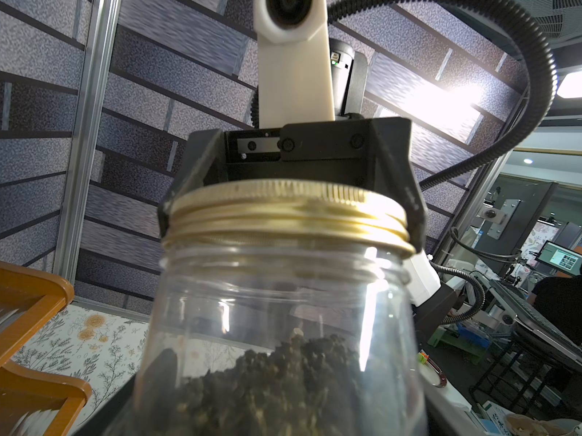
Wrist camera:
Question: Estimate the distance between the camera and pixel (123, 154). [centimeters] A rough figure will do.
Answer: 56 centimeters

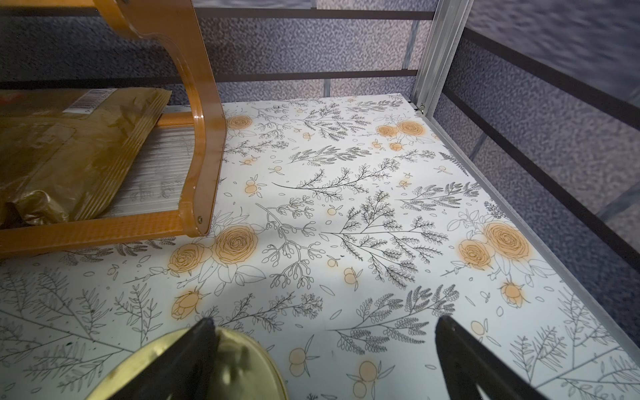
Question: Estimate the distance between the camera and pixel (445, 104). [centimeters] A rough figure will do.
Answer: 43 centimeters

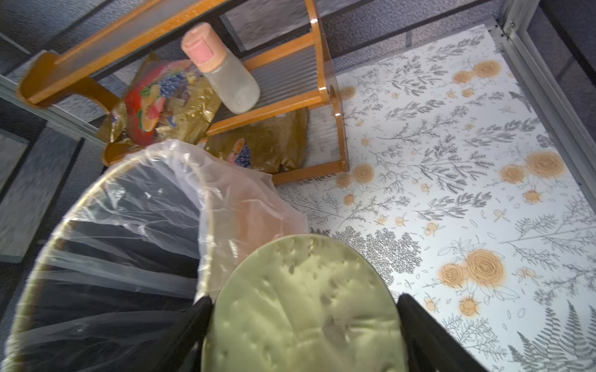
Question: Estimate the distance between the camera and the pink-capped bottle located at (225, 72). [centimeters] A rough figure will do.
Answer: 31 centimeters

